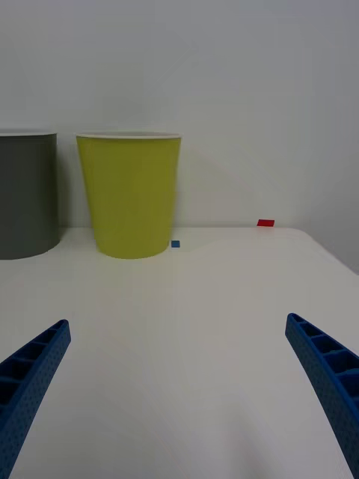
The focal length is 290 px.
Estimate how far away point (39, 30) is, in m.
0.56
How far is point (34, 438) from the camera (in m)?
0.26
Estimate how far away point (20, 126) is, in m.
0.63
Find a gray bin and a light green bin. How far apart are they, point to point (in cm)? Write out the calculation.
Gray bin: pixel (25, 193), depth ~ 51.9 cm
Light green bin: pixel (132, 195), depth ~ 52.0 cm
Gap across the image ~ 19.1 cm
Depth gap = 52.0 - 51.9 = 0.1 cm
Total distance = sqrt(gap across the image**2 + depth gap**2) = sqrt(19.1**2 + 0.1**2) = 19.1 cm
